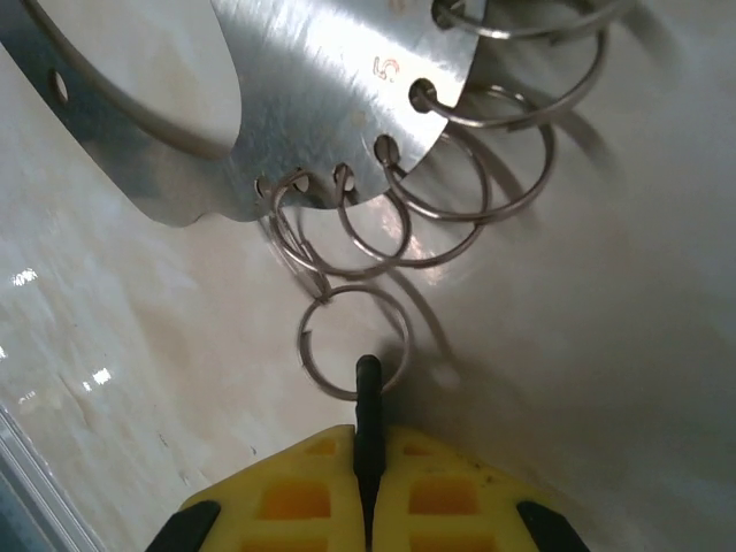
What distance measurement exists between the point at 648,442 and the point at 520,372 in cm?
2.2

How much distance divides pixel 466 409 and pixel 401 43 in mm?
64

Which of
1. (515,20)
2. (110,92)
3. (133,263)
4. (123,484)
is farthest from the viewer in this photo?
(123,484)

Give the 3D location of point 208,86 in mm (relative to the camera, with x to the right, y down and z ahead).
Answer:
(-32, -39, 91)

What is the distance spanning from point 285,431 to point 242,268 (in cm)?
4.5

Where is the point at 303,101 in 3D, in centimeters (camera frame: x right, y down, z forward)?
(-1.1, -3.1, 7.7)

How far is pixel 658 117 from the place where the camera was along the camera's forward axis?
56 millimetres

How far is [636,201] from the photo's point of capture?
6.0cm

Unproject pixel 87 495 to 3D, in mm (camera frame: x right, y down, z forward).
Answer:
(-134, 103, 214)

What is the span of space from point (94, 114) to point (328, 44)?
2.87 inches

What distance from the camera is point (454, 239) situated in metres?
0.075

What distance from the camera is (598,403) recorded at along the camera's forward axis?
0.072 metres

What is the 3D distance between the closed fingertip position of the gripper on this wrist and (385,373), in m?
0.017

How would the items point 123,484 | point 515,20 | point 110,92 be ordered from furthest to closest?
point 123,484 → point 110,92 → point 515,20

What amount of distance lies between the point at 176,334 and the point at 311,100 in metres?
0.082

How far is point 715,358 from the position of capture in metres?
0.062

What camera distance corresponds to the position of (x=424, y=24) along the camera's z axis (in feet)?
0.203

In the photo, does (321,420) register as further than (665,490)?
Yes

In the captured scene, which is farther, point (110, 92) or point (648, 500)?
point (110, 92)

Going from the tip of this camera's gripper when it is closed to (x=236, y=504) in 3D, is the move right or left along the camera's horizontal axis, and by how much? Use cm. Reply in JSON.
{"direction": "left", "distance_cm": 1.9}

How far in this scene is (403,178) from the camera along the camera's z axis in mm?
76

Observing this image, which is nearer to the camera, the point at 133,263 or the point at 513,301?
the point at 513,301

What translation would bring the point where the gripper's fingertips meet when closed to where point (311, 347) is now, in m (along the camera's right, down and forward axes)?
(-0.013, -0.020, 0.008)

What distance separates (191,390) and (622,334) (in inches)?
4.53

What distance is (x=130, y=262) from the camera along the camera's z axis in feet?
0.418

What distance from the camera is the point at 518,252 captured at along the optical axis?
7.0 cm

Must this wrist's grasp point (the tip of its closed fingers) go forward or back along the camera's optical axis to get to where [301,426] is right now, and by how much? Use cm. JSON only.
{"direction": "forward", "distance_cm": 2.0}
